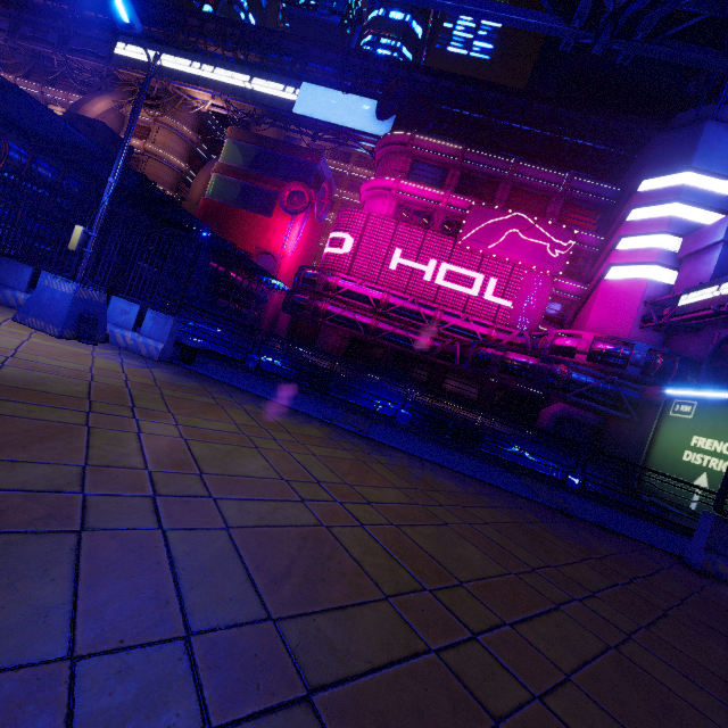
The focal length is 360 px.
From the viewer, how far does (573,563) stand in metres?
4.50

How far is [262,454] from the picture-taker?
14.6 feet

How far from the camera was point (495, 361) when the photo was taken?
24.6 metres

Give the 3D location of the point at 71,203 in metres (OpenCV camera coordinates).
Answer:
(-15.53, -8.53, 19.30)

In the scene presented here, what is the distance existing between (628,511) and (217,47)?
60521 mm

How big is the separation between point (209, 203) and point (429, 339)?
114 feet

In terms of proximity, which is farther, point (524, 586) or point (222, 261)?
point (222, 261)

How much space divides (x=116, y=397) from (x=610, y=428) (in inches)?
1132

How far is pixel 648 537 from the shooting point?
815cm

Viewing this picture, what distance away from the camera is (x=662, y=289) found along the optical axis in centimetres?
2747

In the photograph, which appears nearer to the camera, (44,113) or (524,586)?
(524,586)

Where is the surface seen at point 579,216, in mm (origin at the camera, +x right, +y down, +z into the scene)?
(20430, -13962, 34500)

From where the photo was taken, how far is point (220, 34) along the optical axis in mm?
44156

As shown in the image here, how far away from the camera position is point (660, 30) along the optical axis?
21.8ft

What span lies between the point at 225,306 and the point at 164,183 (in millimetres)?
30212

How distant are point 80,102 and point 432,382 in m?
57.2

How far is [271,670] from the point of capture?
1693 mm

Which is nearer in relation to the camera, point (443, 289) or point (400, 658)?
point (400, 658)

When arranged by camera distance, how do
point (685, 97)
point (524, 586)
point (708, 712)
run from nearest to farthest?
point (708, 712), point (524, 586), point (685, 97)

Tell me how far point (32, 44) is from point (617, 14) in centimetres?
7759

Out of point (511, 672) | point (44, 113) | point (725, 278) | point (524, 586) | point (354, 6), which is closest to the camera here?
point (511, 672)

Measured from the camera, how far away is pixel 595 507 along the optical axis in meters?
9.47

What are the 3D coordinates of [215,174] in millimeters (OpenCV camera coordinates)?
(-19282, -24601, 47281)
